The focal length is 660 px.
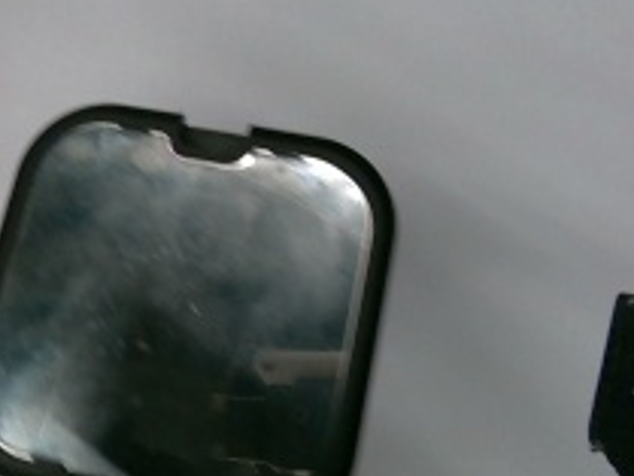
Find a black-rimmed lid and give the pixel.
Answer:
(180, 335)

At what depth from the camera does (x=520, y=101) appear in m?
0.224

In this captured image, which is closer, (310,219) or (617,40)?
(310,219)

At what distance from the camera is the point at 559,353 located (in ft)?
0.672

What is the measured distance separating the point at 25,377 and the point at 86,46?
0.148 metres

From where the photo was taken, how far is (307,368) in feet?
0.379

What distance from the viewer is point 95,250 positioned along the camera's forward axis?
11.9 centimetres

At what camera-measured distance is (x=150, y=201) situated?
0.121 metres

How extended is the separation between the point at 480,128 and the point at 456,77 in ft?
0.063

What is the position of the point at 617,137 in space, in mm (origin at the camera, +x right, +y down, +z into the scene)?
(91, -31, 222)

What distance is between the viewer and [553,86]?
0.226 m

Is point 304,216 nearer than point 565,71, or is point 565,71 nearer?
point 304,216

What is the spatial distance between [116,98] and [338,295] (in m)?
0.139

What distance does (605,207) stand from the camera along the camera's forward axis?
0.216 meters

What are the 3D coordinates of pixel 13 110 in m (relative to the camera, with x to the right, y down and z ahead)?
(-0.106, -0.045, 0.218)

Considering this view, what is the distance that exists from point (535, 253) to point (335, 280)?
111mm

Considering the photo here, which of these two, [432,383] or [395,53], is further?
[395,53]

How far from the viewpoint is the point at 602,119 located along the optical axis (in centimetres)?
22.4
